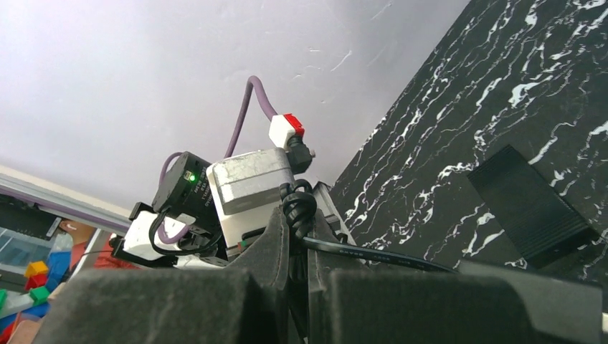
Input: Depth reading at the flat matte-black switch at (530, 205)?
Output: 34.3 cm.
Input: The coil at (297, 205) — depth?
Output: 12.2 cm.
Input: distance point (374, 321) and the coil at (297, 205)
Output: 9.2 cm.
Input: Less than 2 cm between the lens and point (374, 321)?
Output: No.
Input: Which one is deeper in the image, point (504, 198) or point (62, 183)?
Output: Point (62, 183).
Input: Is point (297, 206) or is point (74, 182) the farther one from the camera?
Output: Point (74, 182).
